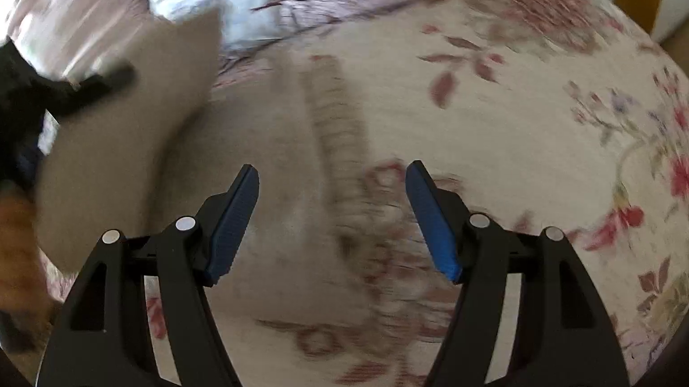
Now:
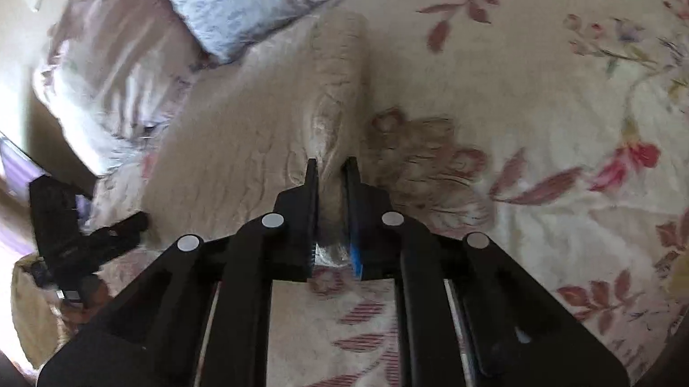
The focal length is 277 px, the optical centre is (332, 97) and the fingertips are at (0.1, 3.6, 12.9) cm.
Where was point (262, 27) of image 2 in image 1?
[242, 44]
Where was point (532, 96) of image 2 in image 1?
[534, 159]
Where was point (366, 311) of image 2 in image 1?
[366, 372]
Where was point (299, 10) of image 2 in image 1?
[285, 33]
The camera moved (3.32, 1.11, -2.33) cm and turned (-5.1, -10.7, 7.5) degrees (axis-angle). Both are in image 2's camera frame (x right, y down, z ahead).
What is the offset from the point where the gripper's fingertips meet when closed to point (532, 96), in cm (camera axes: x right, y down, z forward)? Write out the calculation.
Same point in image 1: (534, 159)
Lens distortion: too large to triangulate
Depth by eye ≈ 13.3 cm
Right of the camera ≈ 11.8 cm
Down from the camera ≈ -0.1 cm
Offset = (right, down, depth) - fingertips = (11.8, -0.1, 13.3) - (0.1, 3.6, 12.9) = (11.7, -3.7, 0.4) cm
Is that point where the fingertips would close? no
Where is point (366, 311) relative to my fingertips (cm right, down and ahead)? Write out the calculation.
Same point in image 1: (366, 372)
Lens distortion: too large to triangulate
Depth by eye ≈ 11.5 cm
Right of the camera ≈ 1.8 cm
Down from the camera ≈ 11.5 cm
Offset = (right, down, depth) - fingertips = (1.8, 11.5, 11.5) - (0.1, 3.6, 12.9) = (1.7, 7.9, -1.4) cm
Is that point where the fingertips would close? no
